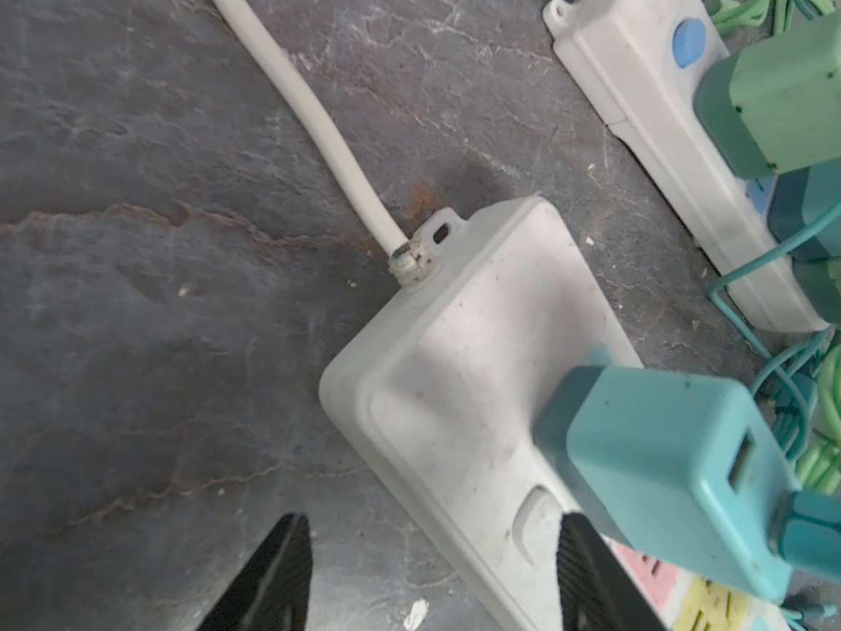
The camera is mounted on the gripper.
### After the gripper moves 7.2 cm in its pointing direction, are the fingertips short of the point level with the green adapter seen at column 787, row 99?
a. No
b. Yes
b. Yes

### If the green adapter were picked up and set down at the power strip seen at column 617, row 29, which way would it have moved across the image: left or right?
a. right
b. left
b. left

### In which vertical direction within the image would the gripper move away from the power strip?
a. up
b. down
b. down

